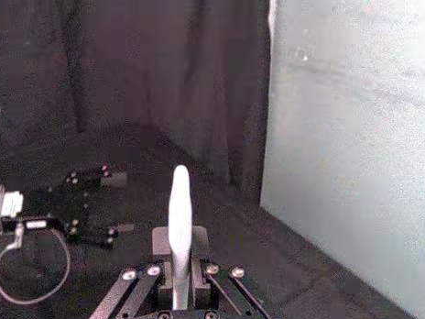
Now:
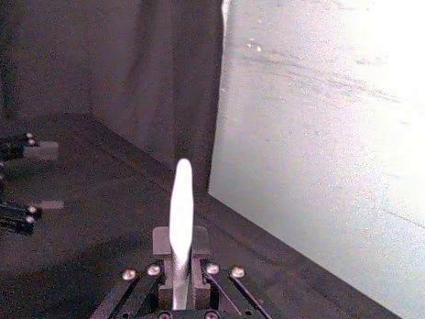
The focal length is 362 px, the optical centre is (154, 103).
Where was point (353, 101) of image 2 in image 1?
[399, 110]
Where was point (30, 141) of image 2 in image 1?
[105, 173]
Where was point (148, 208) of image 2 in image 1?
[203, 218]
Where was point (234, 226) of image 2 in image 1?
[277, 235]
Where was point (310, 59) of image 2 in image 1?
[355, 68]
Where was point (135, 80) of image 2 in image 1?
[188, 89]
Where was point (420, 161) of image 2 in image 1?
out of view
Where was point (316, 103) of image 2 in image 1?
[363, 111]
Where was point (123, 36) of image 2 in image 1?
[175, 51]
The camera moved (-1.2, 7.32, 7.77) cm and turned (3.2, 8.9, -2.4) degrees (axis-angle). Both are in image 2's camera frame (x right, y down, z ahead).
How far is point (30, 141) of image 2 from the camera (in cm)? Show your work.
Match in image 1: (105, 173)
Lens distortion: small
With the camera's turn undone = (105, 173) rotated by (-3.2, -8.9, 2.4) degrees = (41, 194)
Parallax in y = 194 - 141 = 53 px
Pixels from centre = 194 - 103 = 91 px
Depth = (focal length * move down - pixels from centre * move ahead) / parallax = (362 * 7.32 - 91 * 7.77) / 53 = (2649.84 - 707.07) / 53 = 1942.77 / 53 = 36.7 cm
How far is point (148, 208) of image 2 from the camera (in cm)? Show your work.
Match in image 1: (203, 218)
Lens distortion: small
With the camera's turn undone = (203, 218) rotated by (-3.2, -8.9, 2.4) degrees = (142, 241)
Parallax in y = 241 - 208 = 33 px
Pixels from centre = 241 - 103 = 138 px
Depth = (focal length * move down - pixels from centre * move ahead) / parallax = (362 * 7.32 - 138 * 7.77) / 33 = (2649.84 - 1072.26) / 33 = 1577.58 / 33 = 47.8 cm
